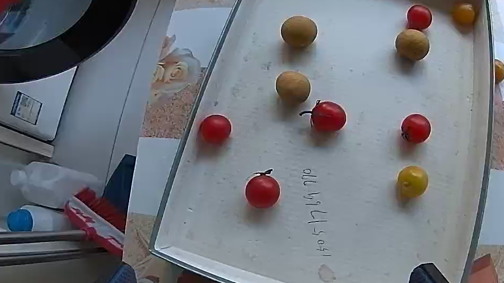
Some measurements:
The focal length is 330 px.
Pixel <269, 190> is 2.1cm above the work surface.
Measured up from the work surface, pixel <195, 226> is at 0.0cm.
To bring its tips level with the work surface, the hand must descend 10.0cm.
